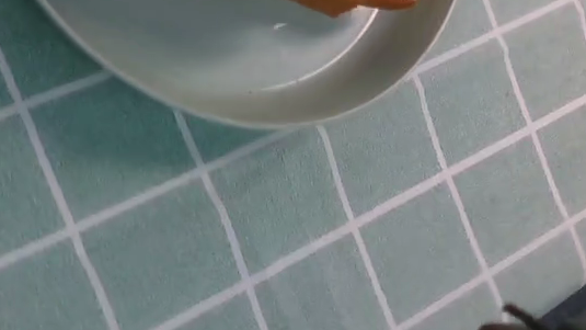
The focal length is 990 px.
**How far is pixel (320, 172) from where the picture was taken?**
~337 millimeters

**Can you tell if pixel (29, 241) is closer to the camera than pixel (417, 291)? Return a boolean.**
True

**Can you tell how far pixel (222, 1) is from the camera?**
~317 millimeters

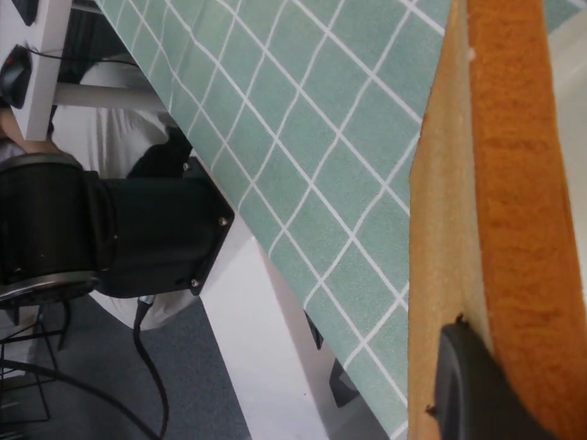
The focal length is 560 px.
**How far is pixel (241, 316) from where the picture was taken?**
~457 millimeters

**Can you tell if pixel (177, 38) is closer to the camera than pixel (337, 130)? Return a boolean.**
False

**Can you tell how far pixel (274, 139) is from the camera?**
~381 millimeters

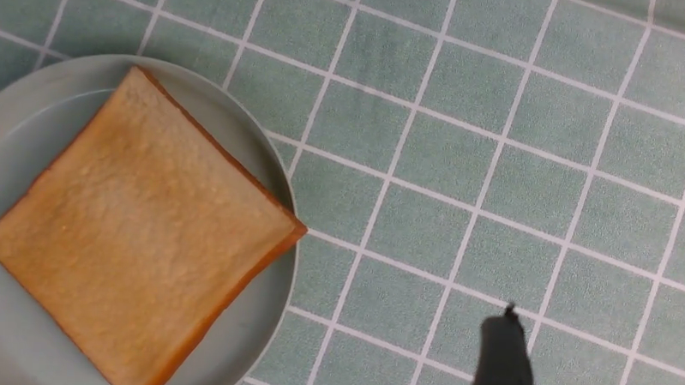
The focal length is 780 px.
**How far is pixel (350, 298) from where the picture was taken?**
~391 millimeters

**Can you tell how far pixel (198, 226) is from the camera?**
~362 millimeters

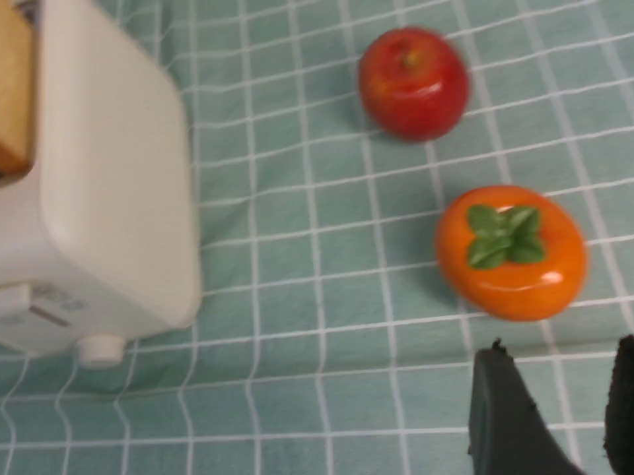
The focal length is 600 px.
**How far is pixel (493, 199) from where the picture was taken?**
~358 millimeters

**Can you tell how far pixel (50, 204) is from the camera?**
~313 millimeters

